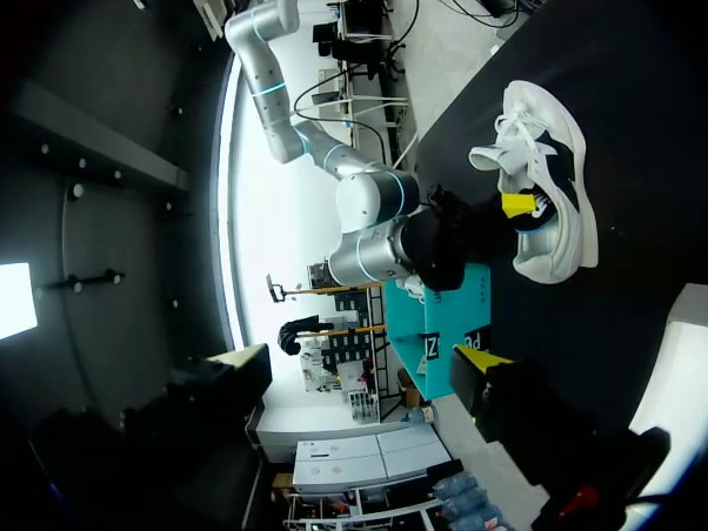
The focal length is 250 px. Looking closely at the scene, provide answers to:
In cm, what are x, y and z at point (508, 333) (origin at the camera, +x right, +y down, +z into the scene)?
(30.3, 13.4, 40.6)

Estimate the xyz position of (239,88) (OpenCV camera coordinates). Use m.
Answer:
(-1.875, -2.857, 2.935)

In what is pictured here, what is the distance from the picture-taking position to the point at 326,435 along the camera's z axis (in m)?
2.834

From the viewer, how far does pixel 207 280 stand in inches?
115.97

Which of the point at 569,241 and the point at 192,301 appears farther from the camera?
the point at 192,301

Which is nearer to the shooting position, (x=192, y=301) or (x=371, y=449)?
(x=371, y=449)

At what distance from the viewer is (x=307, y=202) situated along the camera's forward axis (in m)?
3.182

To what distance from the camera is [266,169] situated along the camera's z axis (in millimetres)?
3111

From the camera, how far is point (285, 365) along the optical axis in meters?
3.443

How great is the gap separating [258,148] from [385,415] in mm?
4211

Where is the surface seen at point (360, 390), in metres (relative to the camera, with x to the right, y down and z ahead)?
(0.085, 1.731, 3.117)

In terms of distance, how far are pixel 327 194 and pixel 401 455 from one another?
3.488 metres

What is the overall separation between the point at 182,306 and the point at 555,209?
3.893 metres

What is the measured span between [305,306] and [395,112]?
3014 mm

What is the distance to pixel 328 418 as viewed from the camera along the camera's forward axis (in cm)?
312.8

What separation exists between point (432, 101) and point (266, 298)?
10.367 ft

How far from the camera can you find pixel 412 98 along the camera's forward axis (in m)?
2.337

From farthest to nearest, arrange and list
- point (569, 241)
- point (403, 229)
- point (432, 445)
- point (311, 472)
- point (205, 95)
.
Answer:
point (205, 95) → point (432, 445) → point (311, 472) → point (403, 229) → point (569, 241)

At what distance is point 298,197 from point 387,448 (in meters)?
3.481

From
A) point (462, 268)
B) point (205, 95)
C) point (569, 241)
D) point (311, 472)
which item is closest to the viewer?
point (569, 241)

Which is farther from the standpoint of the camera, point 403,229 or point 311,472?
point 311,472

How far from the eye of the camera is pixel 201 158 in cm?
273.4

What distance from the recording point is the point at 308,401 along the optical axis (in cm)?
351.9
